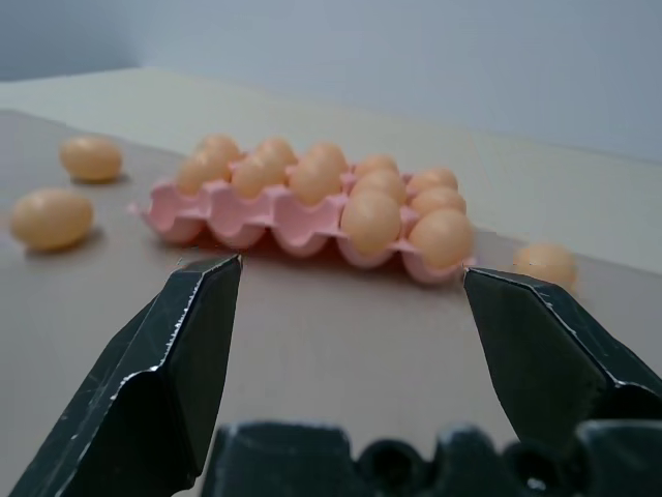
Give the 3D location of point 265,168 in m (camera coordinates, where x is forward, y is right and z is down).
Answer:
(0.312, -0.046, -0.061)

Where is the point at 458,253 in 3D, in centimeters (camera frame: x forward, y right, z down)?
(25.5, 8.3, 0.3)

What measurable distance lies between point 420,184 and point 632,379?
0.281 meters

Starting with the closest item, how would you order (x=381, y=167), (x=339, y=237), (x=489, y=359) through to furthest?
(x=489, y=359)
(x=339, y=237)
(x=381, y=167)

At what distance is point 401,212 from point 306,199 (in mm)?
69

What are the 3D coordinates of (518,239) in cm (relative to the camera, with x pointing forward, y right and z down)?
(33.7, 16.0, -0.7)

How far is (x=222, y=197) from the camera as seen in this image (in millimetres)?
283

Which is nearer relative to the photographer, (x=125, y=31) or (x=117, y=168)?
(x=117, y=168)

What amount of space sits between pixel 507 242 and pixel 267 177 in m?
0.199

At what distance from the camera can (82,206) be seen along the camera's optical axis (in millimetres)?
277

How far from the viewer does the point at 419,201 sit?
0.296 m

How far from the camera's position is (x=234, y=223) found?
11.02 inches

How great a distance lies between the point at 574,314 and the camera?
68mm

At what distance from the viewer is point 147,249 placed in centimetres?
28.9

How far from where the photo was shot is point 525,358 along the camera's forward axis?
0.249ft

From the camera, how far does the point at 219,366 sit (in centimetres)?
8.0

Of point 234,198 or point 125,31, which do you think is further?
point 125,31

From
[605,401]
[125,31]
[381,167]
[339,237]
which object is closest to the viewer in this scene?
[605,401]

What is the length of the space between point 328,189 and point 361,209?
0.054 metres

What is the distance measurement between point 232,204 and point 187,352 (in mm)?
232

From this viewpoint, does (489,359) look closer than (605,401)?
No

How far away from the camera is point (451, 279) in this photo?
0.263 m

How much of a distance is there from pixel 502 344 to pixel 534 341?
12 millimetres
